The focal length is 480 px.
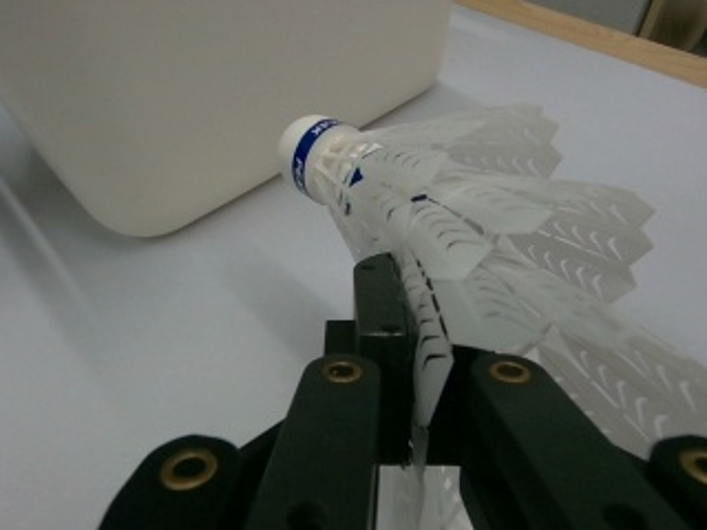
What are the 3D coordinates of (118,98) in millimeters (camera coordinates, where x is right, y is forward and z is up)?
(-89, 182, 63)

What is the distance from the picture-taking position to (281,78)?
0.745ft

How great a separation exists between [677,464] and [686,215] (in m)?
0.24

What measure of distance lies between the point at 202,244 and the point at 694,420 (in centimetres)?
22.3

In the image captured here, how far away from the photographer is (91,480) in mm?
169

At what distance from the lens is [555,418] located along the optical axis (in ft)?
0.20

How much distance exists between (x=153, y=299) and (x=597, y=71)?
333mm

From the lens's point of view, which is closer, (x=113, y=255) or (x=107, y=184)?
(x=107, y=184)

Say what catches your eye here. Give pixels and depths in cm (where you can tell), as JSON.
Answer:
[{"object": "bin", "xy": [197, 100], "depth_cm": 20.4}, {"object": "shuttlecock", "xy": [420, 208]}]

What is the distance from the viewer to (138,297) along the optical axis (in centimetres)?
22.3

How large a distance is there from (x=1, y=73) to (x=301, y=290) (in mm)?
141

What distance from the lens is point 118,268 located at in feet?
0.77

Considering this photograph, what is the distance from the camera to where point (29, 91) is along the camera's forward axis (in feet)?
0.57

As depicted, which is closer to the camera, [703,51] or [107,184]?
[107,184]

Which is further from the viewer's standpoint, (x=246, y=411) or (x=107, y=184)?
(x=107, y=184)

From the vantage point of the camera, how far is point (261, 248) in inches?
9.45

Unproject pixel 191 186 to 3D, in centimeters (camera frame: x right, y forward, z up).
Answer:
(-7.7, 22.9, 3.7)

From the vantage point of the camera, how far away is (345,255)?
235 mm
